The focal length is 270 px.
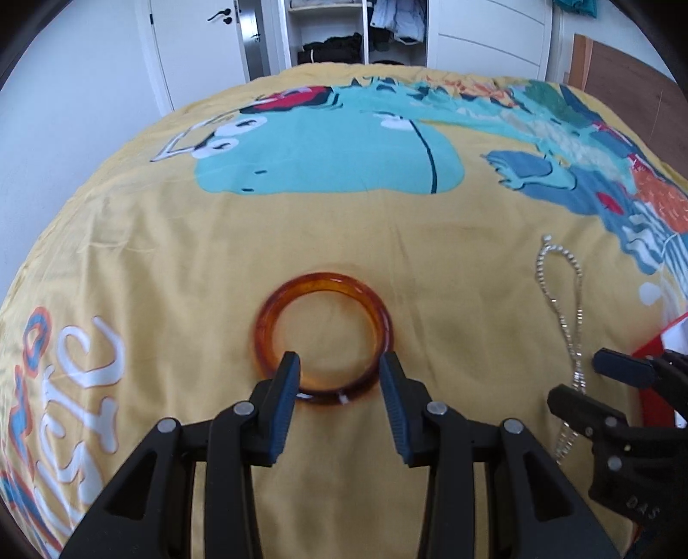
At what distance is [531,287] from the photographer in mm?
151

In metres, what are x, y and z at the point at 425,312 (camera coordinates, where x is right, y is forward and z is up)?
(0.048, 0.145, -0.013)

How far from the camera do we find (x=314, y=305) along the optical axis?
152 mm

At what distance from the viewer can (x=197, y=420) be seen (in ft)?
0.384

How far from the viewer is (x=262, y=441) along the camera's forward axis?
6.7 centimetres

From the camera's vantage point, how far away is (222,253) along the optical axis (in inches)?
7.08

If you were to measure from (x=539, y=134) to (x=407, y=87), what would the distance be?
0.305m

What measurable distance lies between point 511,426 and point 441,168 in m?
0.244

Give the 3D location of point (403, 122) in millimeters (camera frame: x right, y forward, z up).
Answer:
(89, 312, 237)

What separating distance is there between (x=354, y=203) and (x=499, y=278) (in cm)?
12.1

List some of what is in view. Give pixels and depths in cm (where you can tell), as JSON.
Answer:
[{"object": "open wardrobe", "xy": [344, 34]}, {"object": "amber bangle", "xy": [324, 307]}, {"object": "bedspread", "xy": [215, 258], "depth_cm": 17.8}]

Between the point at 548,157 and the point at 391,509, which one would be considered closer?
the point at 391,509

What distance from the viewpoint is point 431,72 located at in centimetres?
64.7

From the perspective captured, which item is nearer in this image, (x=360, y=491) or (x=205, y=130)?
(x=360, y=491)

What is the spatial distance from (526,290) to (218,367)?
204 mm

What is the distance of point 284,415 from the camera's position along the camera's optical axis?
83mm

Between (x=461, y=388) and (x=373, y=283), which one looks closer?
(x=461, y=388)

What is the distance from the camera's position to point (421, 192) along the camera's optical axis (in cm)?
20.8
